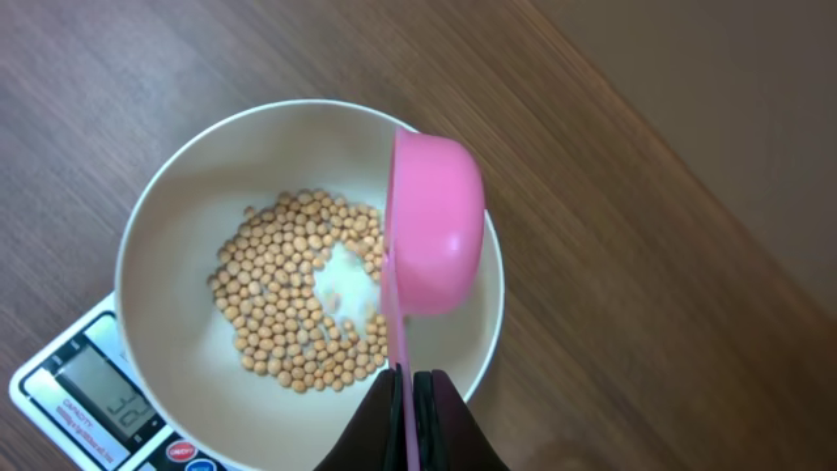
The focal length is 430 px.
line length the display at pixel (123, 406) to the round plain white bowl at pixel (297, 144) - 168 mm
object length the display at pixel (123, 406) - 50 mm
